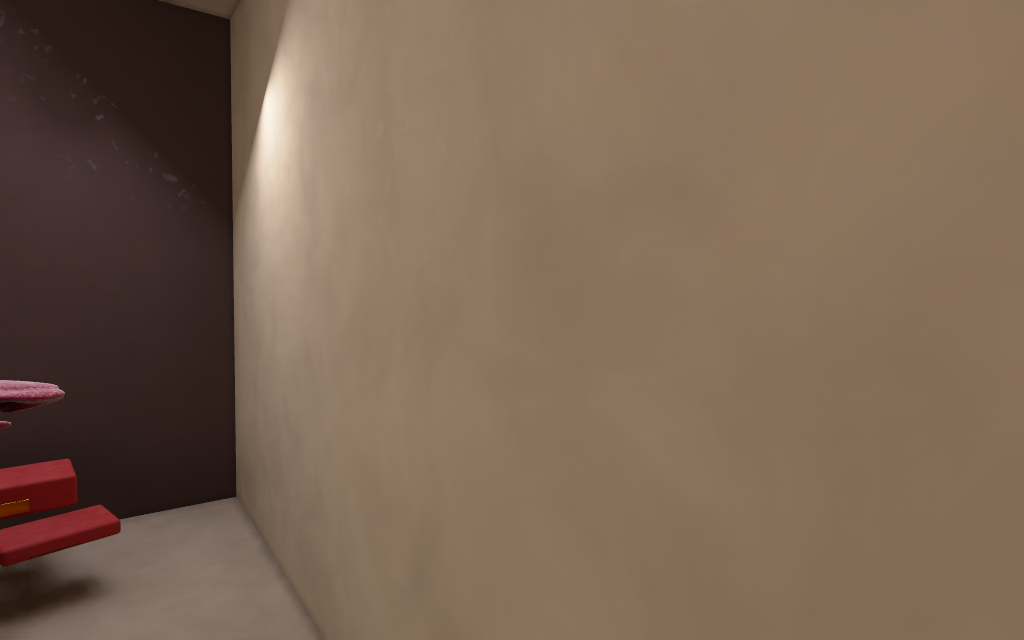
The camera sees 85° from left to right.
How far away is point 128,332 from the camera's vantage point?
279.4cm

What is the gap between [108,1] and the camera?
104.22 inches

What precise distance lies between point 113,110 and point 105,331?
1070 mm

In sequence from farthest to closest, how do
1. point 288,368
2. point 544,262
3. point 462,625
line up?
point 288,368 → point 462,625 → point 544,262

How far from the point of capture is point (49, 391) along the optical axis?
6.033ft

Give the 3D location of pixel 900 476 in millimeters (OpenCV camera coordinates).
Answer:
(361, 146, 519)

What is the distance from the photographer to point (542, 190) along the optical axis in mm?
924

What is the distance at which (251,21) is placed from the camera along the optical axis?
256.4 centimetres

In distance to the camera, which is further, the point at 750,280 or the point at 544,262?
the point at 544,262

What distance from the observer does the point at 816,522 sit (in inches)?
22.89

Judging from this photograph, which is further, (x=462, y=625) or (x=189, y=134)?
(x=189, y=134)

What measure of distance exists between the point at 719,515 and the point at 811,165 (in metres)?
0.411

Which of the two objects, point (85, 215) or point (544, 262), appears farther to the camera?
point (85, 215)

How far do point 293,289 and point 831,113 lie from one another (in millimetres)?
1943

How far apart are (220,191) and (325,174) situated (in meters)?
1.550

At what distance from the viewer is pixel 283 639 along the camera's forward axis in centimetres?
194.2

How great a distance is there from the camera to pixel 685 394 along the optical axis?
70.8cm

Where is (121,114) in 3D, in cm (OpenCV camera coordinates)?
(-189.7, -99.8, 271.0)

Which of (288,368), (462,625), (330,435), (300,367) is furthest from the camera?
(288,368)

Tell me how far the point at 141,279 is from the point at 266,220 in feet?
2.984

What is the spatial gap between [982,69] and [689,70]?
0.991ft

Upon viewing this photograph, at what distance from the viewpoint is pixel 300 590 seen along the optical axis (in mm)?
2149

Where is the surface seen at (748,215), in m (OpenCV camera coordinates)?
(0.268, -0.119, 0.633)
